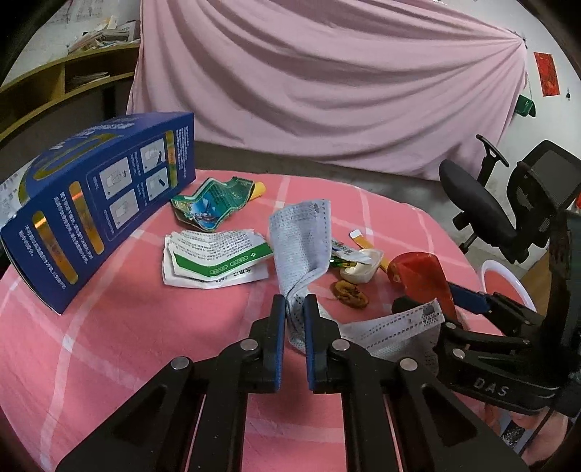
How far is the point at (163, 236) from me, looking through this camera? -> Around 0.149 metres
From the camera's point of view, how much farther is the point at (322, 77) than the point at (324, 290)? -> Around 0.519 metres
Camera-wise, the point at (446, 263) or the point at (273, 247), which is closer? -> The point at (273, 247)
